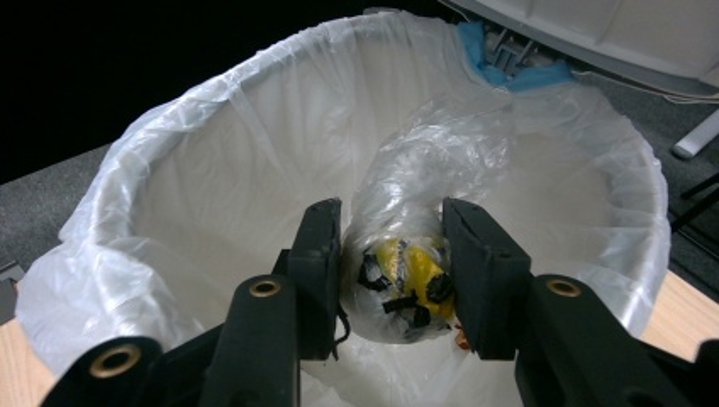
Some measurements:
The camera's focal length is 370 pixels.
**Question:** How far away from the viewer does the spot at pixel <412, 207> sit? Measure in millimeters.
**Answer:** about 107 millimeters

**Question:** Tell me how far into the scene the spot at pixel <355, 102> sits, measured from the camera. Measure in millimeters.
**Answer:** about 235 millimeters

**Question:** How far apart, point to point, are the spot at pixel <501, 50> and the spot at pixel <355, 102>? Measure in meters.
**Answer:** about 0.091 meters

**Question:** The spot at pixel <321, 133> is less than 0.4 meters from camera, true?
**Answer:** yes

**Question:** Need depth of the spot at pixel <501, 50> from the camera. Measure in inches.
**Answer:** about 7.2 inches

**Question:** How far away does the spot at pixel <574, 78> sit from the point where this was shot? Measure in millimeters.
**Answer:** about 171 millimeters

